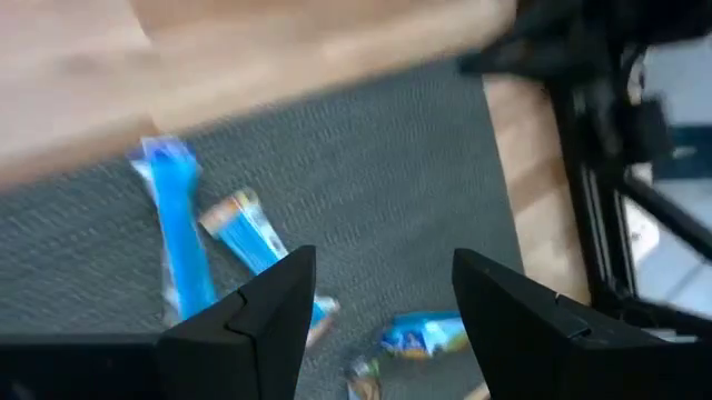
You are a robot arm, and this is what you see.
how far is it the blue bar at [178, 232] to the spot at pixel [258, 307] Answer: ~0.203 meters
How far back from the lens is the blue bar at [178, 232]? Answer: ~0.242 meters
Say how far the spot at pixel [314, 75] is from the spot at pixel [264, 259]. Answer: ~0.158 meters
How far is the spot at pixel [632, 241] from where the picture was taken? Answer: ~0.540 meters
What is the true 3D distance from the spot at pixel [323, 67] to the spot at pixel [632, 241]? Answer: ~0.532 meters
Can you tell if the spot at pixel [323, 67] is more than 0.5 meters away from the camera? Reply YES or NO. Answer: NO
